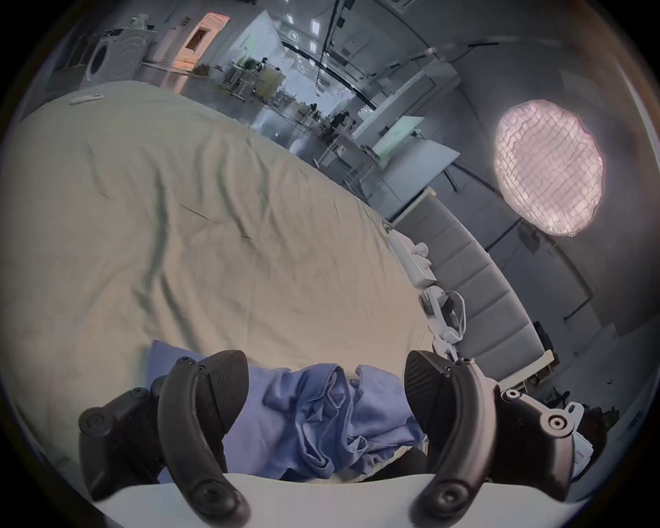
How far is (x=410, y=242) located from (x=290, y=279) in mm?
818

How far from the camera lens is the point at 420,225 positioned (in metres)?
1.092

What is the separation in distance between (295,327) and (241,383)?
18.1cm

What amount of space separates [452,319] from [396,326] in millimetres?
430

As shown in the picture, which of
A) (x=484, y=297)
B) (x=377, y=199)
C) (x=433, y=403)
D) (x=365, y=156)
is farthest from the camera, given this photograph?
(x=377, y=199)

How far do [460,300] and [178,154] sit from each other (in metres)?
1.005

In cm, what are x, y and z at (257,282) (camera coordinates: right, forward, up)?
(-10.5, 26.8, -2.6)

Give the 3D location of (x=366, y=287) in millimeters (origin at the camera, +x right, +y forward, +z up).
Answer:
(91, 481, -58)

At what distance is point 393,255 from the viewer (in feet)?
2.708

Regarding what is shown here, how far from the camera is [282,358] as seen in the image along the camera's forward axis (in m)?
0.220

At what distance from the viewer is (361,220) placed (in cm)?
82.7

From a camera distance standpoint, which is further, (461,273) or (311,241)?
(461,273)

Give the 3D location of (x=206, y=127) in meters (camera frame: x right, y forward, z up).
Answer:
(-0.408, 0.452, 0.453)

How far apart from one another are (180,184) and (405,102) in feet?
21.340

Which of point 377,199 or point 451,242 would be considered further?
point 377,199

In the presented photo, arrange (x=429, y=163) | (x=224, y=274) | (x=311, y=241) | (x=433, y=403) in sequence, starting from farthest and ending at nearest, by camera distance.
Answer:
(x=429, y=163)
(x=311, y=241)
(x=224, y=274)
(x=433, y=403)

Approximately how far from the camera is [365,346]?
1.109ft

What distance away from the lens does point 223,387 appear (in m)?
0.068

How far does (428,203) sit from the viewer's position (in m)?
1.094

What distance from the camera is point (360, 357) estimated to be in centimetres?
31.0

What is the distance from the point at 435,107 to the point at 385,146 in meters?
3.346

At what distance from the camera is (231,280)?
23.9 cm
